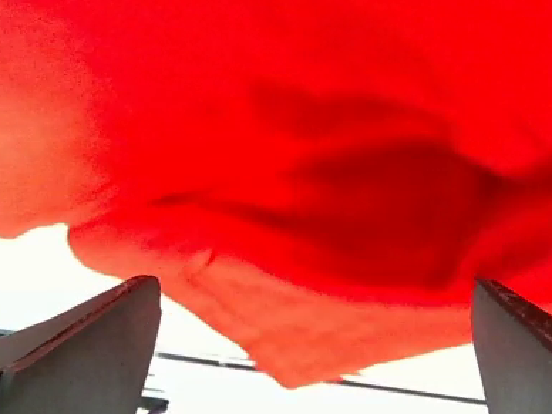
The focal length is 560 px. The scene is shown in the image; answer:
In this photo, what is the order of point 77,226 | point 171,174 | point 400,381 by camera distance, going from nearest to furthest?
point 171,174
point 77,226
point 400,381

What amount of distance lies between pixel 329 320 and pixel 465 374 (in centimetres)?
10.0

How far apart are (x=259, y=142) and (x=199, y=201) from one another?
3.3 cm

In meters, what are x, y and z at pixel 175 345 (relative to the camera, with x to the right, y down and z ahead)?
(-0.052, 0.072, 0.297)

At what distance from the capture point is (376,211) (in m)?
0.166

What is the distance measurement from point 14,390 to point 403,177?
0.107m

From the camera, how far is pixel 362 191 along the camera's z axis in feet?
0.529

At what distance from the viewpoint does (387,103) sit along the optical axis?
0.448 ft

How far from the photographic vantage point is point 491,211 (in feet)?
0.512

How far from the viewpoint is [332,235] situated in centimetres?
17.5

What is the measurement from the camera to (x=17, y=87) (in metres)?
0.150

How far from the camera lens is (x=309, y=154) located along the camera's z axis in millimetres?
154

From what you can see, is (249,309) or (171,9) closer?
(171,9)

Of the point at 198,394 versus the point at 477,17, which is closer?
the point at 477,17

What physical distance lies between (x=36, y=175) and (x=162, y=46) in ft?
0.232

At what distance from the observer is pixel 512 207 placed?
15.3 cm

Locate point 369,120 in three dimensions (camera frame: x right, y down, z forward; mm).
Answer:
(24, -22, 142)

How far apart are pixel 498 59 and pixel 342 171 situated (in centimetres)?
5.3

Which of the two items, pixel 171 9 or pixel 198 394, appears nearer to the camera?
pixel 171 9

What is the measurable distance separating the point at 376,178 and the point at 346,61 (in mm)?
40

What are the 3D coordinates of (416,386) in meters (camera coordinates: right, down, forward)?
(0.074, 0.095, 0.286)

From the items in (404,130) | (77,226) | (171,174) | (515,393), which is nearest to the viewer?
(515,393)

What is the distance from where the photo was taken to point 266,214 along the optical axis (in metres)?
0.174
